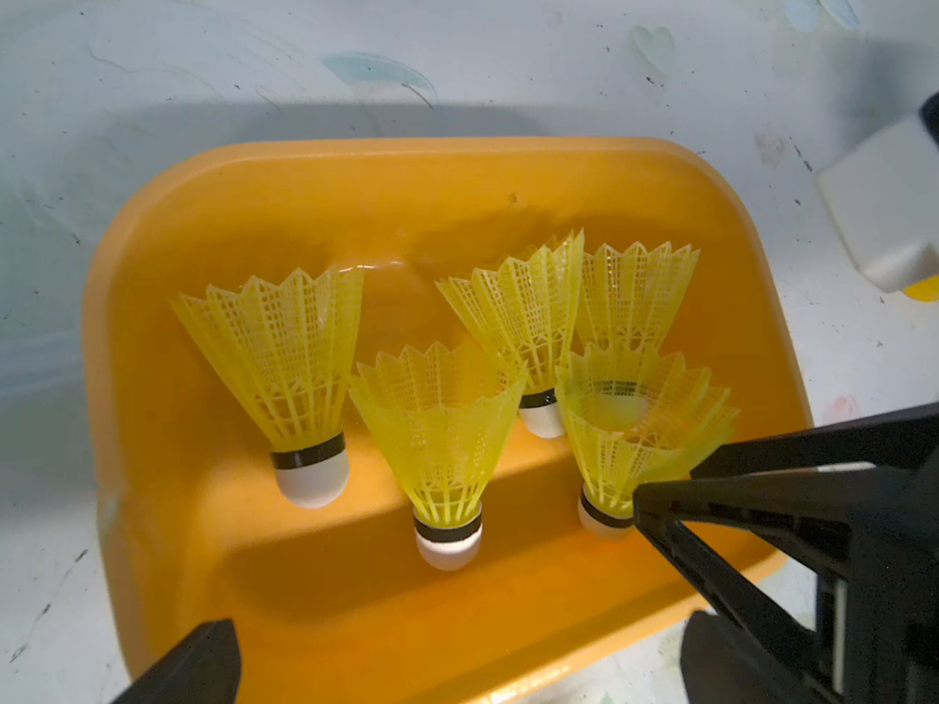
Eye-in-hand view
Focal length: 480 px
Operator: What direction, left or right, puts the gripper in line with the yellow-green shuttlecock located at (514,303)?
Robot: right
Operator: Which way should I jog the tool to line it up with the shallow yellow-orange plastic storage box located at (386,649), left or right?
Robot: left
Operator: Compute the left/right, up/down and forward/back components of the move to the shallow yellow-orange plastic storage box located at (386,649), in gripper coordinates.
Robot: 2.6 cm to the left / 7.5 cm down / 4.5 cm forward
